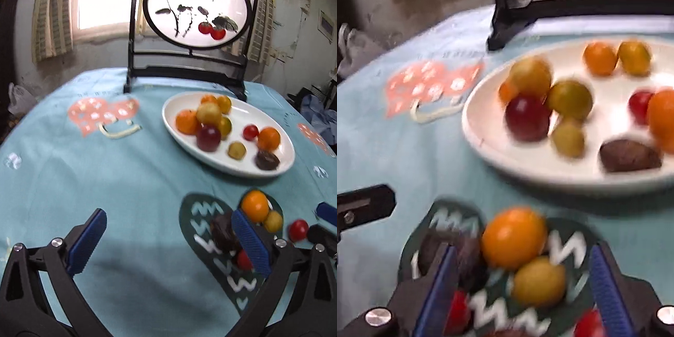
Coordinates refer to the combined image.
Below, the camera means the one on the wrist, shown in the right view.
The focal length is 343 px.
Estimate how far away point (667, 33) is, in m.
0.446
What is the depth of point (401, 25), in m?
1.408
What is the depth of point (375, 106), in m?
0.425
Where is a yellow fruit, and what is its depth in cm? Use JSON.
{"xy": [539, 281], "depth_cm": 16.7}
